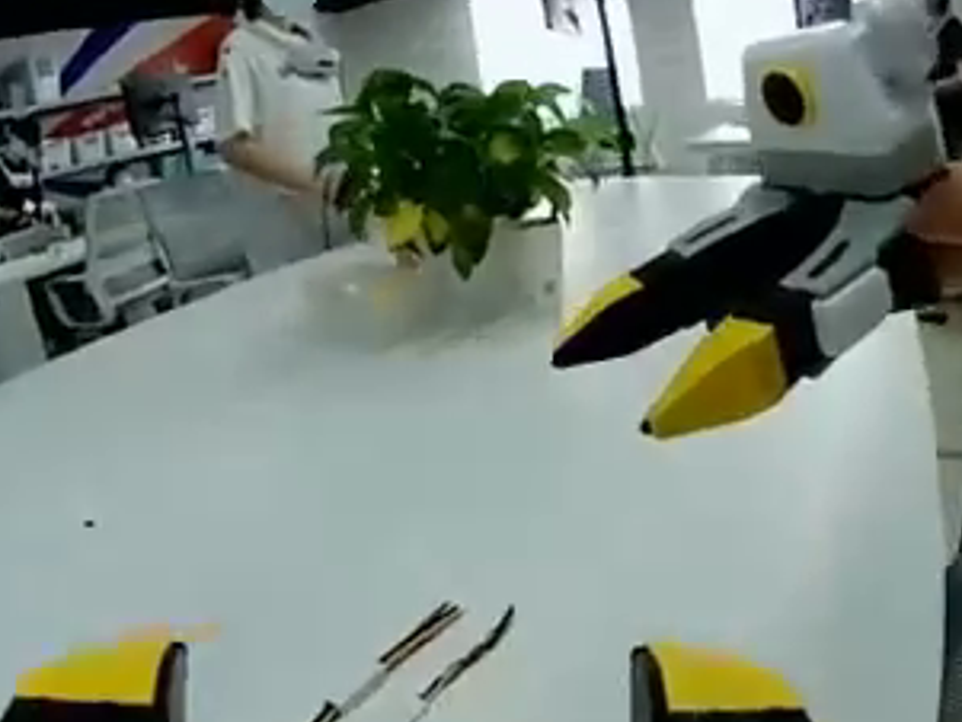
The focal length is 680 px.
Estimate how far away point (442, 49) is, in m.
6.142
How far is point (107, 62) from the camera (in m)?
5.678
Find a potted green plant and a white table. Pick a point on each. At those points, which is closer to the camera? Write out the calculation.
Potted green plant: pixel (455, 167), depth: about 79.1 cm
White table: pixel (359, 439), depth: about 60.2 cm
Compare the depths: 60.2 < 79.1
Closer to the camera: white table
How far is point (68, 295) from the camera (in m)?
3.006
